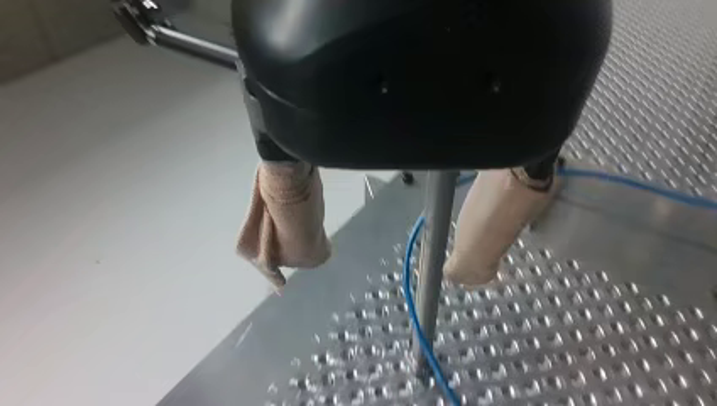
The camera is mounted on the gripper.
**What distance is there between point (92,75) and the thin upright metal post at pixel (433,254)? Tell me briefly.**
approx 2.30 m

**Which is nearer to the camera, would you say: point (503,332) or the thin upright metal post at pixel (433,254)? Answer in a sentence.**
The thin upright metal post at pixel (433,254) is the nearer one.

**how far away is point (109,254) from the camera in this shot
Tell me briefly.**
1.34 m or so.

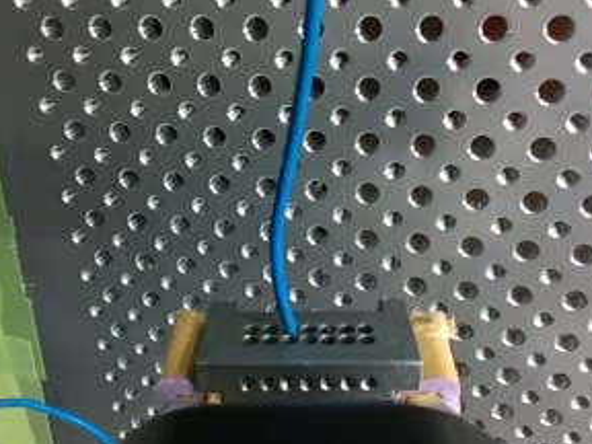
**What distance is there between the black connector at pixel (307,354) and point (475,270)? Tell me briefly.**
approx 0.14 m

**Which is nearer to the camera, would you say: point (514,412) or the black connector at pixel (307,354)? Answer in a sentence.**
The black connector at pixel (307,354) is the nearer one.

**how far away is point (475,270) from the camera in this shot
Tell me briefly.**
0.24 m or so.

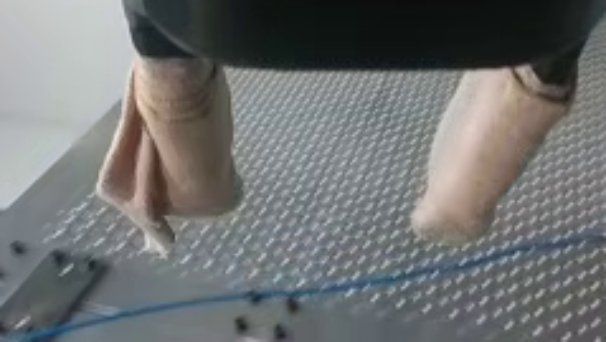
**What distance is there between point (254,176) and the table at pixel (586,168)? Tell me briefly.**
approx 0.32 m

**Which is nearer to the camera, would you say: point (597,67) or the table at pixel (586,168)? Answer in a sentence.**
The table at pixel (586,168) is the nearer one.

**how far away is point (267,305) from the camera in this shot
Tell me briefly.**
0.59 m or so.

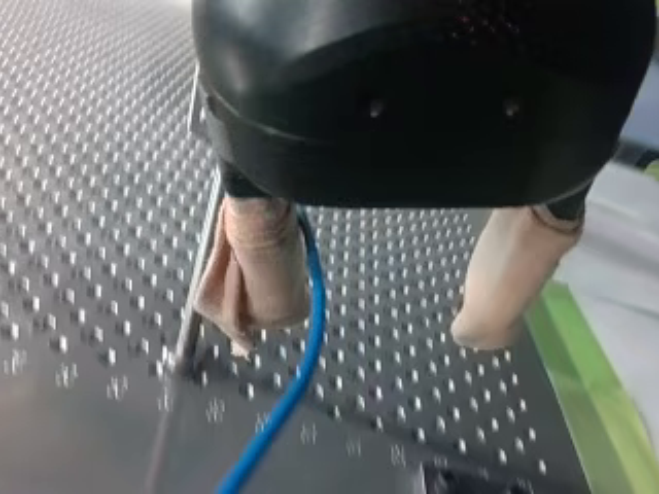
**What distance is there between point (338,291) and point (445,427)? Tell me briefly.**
approx 0.11 m

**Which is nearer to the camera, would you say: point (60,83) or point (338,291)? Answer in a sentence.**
Point (338,291) is the nearer one.

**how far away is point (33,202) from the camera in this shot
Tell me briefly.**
0.35 m or so.

